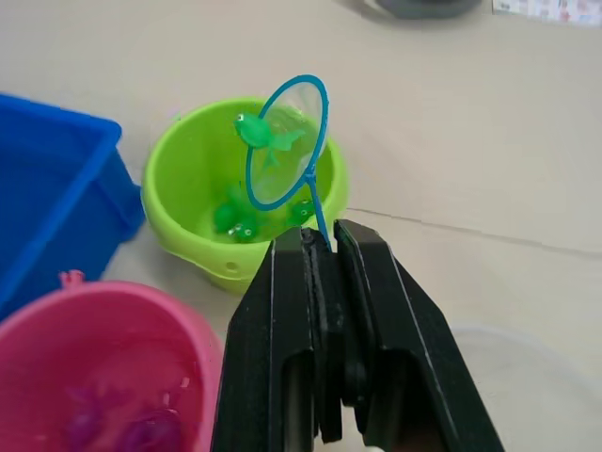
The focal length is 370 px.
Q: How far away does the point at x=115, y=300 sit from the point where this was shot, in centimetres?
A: 17.5 cm
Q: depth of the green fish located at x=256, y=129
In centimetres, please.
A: 19.9 cm
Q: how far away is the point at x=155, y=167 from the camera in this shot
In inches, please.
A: 8.6 in
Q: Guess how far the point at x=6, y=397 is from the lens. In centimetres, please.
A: 16.9 cm
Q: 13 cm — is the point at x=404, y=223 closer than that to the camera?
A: no
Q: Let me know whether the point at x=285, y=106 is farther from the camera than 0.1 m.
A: yes
